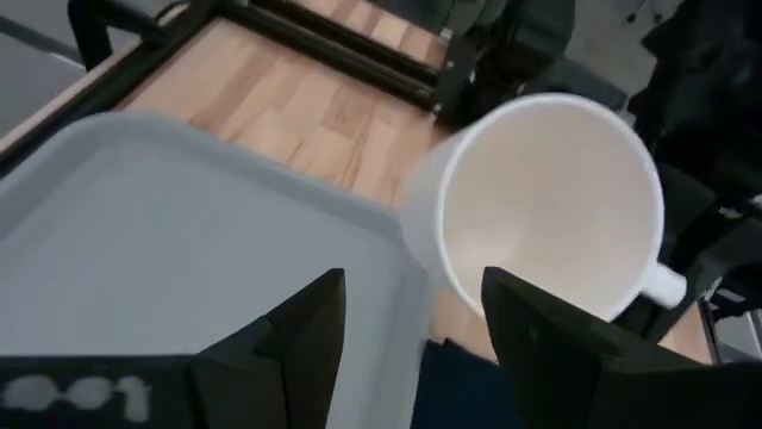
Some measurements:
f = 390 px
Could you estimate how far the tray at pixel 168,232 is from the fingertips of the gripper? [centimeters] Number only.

27.8

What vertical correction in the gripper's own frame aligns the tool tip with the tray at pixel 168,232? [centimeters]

down: 6.3

